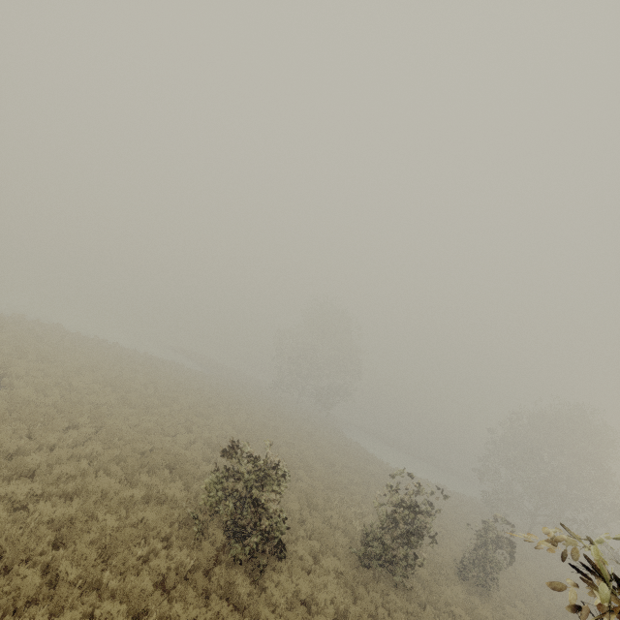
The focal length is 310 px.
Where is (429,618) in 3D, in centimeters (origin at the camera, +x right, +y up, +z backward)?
(387, -998, -1003)

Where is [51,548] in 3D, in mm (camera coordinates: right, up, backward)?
(-5778, -5344, -6938)

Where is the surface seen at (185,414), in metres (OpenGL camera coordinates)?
(-7.74, -6.47, -19.27)

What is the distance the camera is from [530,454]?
29.8 meters

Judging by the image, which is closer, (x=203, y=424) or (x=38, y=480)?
(x=38, y=480)

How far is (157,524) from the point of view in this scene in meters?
8.45

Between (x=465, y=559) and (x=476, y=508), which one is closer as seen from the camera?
(x=465, y=559)

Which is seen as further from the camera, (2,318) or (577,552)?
(2,318)

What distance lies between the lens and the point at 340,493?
18.7 meters

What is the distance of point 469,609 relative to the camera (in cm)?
1145

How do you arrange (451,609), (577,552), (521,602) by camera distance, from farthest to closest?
(521,602) → (451,609) → (577,552)

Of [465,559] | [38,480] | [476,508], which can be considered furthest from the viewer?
[476,508]

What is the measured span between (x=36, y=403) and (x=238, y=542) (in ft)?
34.0

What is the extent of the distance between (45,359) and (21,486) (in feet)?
40.1

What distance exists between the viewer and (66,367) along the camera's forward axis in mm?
17953
